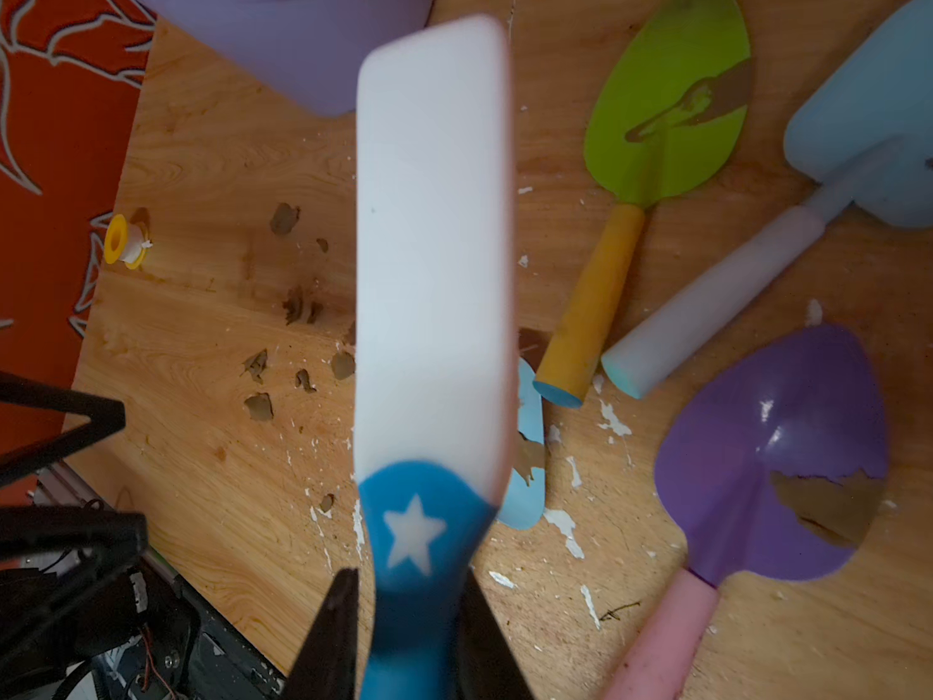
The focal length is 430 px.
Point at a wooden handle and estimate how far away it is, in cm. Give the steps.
Pixel: (572, 356)
Endpoints: (553, 403), (633, 205)
Span in pixels = √((633 − 553)² + (403 − 205)²) = 214 px
True span ≈ 10.6 cm
Distance from the camera = focal length × true span / span in pixels = 430 × 10.6 / 214 = 21.3 cm
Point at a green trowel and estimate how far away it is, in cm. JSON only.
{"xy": [673, 100], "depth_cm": 22.7}
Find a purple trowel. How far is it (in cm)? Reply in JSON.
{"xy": [770, 467], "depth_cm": 18.8}
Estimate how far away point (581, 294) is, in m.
0.220
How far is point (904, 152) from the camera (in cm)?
17.8
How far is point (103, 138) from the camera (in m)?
0.601
